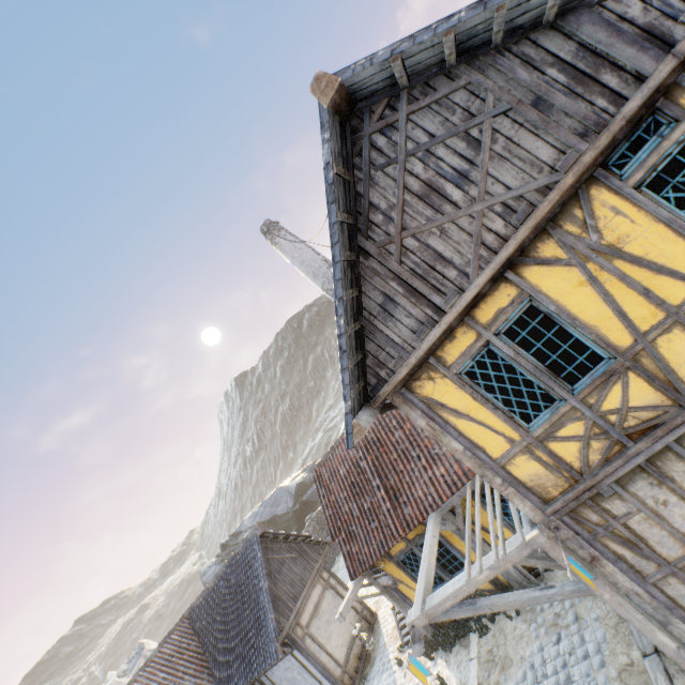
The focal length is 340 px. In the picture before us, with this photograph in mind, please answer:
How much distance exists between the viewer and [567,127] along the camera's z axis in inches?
151

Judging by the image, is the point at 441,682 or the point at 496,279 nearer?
the point at 496,279

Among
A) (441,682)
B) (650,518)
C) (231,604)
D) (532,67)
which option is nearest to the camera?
(532,67)

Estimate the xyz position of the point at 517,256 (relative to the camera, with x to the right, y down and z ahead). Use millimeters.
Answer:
(2275, -1120, 4453)

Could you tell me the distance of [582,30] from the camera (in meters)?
3.58

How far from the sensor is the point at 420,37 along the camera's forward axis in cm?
355

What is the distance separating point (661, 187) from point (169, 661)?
21203 mm

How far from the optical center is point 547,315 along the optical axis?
4523 millimetres

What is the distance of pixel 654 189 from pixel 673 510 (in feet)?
13.4

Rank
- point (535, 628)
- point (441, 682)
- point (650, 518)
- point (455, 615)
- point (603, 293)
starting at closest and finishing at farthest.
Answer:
point (603, 293) < point (650, 518) < point (455, 615) < point (535, 628) < point (441, 682)

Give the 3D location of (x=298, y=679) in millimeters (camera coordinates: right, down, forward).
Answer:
(-1569, 11894, 12102)

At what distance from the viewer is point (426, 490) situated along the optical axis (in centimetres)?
902

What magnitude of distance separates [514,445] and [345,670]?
479 inches

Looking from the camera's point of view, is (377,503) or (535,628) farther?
(377,503)

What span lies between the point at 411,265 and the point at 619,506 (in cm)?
442

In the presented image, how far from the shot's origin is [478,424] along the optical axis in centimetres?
513

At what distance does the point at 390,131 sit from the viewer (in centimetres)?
446

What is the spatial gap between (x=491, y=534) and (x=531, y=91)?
21.5 feet

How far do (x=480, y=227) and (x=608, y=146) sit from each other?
1573mm

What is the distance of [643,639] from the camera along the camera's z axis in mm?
5750

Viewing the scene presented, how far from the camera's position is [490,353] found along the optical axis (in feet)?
16.0

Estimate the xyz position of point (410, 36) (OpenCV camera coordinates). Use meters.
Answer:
(0.71, -3.20, 3.58)

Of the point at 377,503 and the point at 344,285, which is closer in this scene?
the point at 344,285
